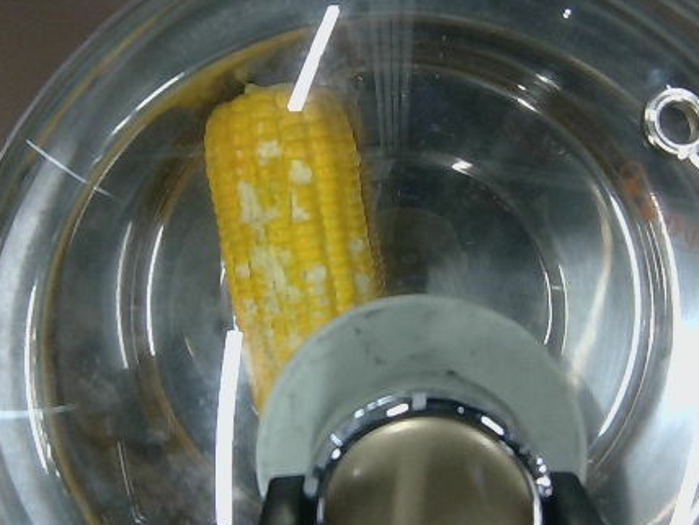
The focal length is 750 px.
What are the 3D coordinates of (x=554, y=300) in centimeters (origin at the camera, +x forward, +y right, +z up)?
(29.0, 7.9, -1.4)

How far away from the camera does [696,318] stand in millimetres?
239

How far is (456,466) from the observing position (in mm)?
135

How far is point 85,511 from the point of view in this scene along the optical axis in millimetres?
227

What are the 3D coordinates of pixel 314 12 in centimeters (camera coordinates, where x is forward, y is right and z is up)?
(20.4, -1.0, 6.8)

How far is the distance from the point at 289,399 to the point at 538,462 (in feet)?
0.172

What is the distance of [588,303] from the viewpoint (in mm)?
283

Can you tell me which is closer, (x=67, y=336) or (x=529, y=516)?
(x=529, y=516)

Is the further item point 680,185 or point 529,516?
point 680,185

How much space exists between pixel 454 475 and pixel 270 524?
0.111 feet

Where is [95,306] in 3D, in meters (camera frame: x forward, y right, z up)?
(0.237, -0.078, -0.014)

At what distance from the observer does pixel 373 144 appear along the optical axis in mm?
276

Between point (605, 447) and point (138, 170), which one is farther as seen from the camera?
point (605, 447)

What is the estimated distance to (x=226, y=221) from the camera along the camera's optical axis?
24.3 cm

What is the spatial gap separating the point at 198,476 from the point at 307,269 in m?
0.088

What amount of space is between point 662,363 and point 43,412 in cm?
19.9

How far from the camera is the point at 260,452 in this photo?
16.1cm

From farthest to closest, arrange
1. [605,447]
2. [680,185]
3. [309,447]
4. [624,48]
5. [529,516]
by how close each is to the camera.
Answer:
[605,447] > [680,185] > [624,48] > [309,447] > [529,516]

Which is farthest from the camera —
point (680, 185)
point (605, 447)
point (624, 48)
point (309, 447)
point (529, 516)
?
point (605, 447)

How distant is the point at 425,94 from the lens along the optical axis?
0.827 ft

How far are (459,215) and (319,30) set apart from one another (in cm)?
10.5

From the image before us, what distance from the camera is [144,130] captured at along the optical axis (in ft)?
0.705

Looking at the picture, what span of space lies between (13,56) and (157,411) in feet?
0.572
